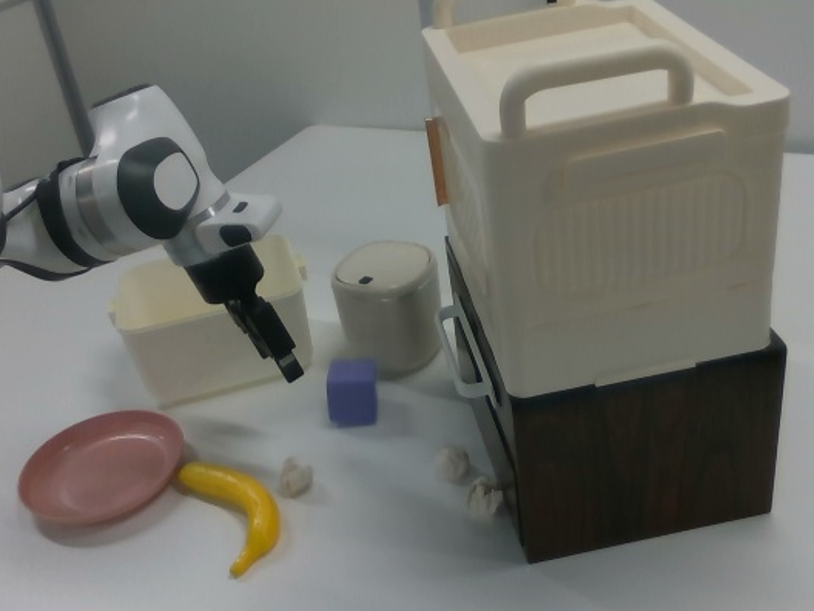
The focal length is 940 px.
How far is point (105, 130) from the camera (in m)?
0.89
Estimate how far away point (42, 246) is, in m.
0.88
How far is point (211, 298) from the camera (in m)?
1.01
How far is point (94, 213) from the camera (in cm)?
85.0
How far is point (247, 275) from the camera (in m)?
1.00
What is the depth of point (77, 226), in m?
0.86
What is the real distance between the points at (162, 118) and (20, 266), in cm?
19.6
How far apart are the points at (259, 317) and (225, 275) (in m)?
0.06
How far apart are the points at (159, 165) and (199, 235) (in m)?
0.11
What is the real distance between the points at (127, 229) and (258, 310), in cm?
18.0
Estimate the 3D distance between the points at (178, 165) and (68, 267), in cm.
14.5
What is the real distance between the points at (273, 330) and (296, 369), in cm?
6.3
